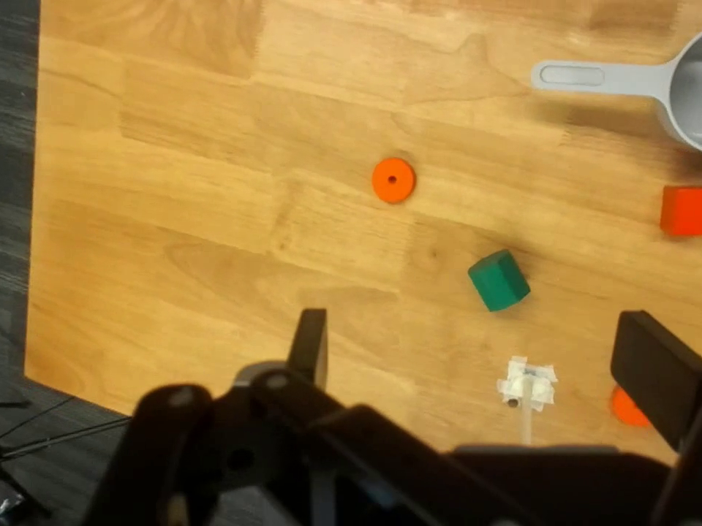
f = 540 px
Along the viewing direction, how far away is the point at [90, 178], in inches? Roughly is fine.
21
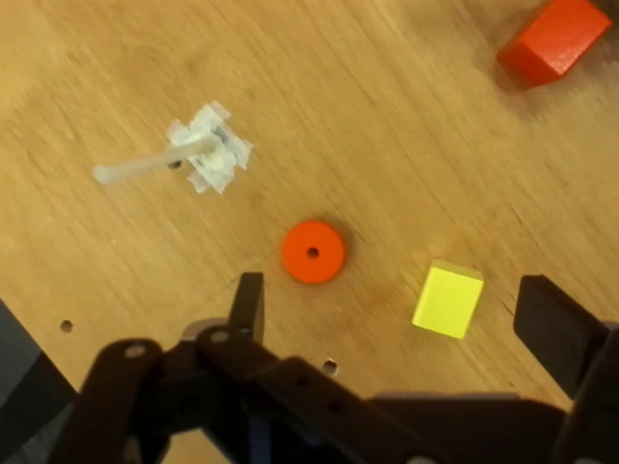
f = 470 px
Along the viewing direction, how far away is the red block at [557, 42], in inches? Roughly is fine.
9
